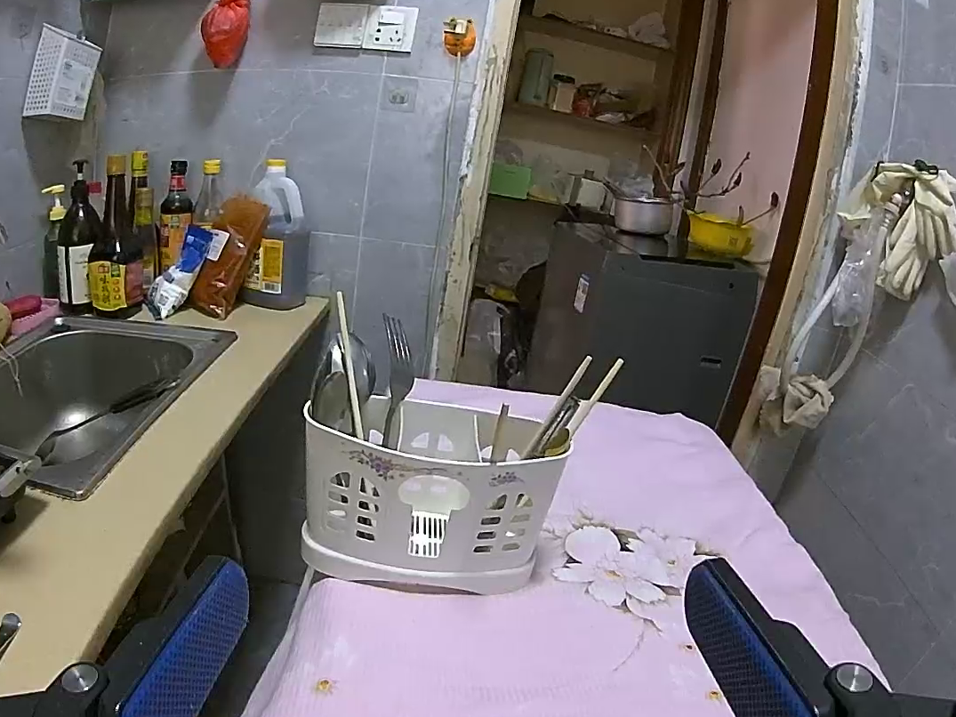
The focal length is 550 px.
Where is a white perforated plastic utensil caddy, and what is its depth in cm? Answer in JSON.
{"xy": [389, 517], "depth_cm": 36.9}
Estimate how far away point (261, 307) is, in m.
0.884
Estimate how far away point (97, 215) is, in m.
0.712
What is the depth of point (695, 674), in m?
0.348
